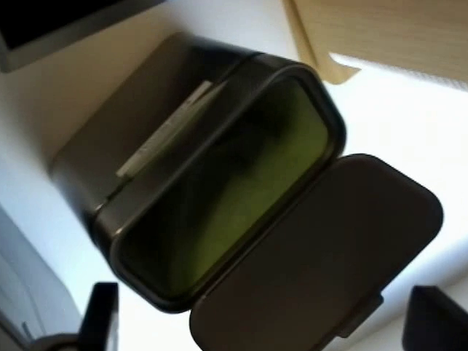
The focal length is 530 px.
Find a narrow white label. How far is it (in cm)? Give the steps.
Position in the image: (146, 152)
Opposite edges: (123, 177), (212, 84)
Size in the image = √((212 - 123)² + (177 - 84)²) = 129 px
Actual size ≈ 11.8 cm
Depth = focal length × actual size / size in the image = 530 × 11.8 / 129 = 48.5 cm
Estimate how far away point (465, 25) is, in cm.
45.7
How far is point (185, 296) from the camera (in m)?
0.528
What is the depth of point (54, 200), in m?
0.649
